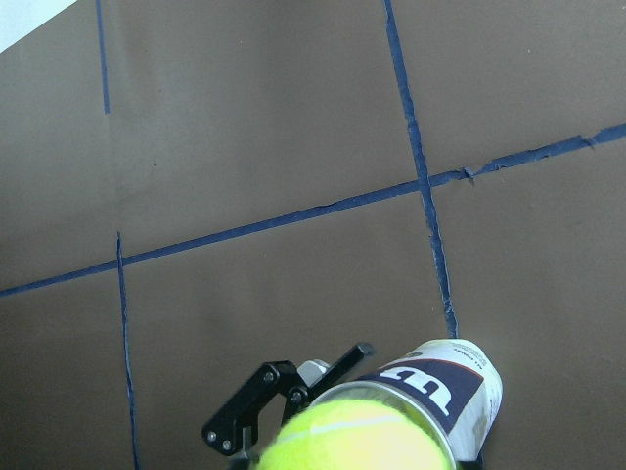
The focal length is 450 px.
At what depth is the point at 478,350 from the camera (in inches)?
14.42

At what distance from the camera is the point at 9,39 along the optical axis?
29.42 inches

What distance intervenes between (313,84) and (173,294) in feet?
0.950

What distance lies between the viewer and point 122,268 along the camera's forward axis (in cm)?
58.3

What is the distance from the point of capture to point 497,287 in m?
0.372

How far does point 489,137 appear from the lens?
383 millimetres

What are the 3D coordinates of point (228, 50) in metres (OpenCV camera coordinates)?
(-0.099, -0.212, 0.524)

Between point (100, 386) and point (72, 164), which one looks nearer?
point (100, 386)

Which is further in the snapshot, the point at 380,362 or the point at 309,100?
the point at 309,100

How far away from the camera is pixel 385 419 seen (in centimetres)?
15.1

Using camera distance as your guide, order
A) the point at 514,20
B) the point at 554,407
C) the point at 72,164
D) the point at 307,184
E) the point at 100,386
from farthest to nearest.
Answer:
the point at 72,164, the point at 100,386, the point at 307,184, the point at 514,20, the point at 554,407

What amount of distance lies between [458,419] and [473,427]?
0.027 m

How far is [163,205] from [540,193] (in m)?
0.414

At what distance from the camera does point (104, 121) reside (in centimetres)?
61.9

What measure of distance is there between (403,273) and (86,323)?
17.46 inches

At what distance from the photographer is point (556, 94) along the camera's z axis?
14.20 inches

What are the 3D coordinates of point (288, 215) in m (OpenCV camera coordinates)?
(-0.027, -0.018, 0.471)

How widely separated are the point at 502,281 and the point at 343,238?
0.147 metres

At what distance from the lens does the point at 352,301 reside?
0.430 metres

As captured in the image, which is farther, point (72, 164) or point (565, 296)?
point (72, 164)

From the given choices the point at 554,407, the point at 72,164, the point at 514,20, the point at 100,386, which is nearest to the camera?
the point at 554,407

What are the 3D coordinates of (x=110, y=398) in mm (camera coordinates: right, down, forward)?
(-261, 210, 577)
